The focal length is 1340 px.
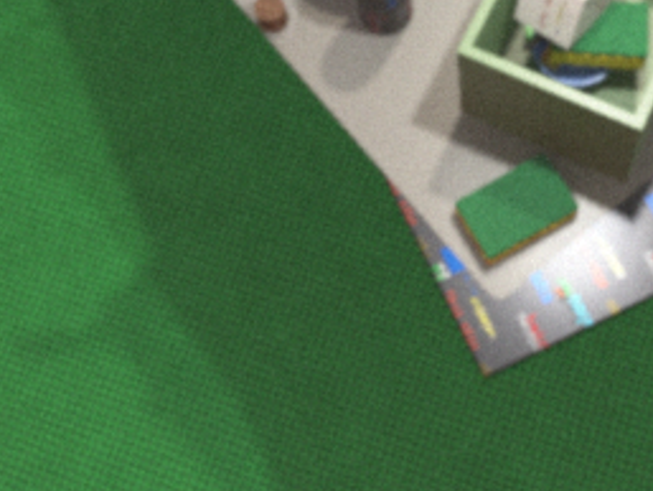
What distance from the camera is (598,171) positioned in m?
1.472

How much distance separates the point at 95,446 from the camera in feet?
7.342

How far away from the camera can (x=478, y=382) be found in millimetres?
2191

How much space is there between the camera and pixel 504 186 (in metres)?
1.453

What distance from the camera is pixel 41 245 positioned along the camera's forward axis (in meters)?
2.343

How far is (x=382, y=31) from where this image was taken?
153.2cm

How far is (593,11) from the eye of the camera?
1.389 m
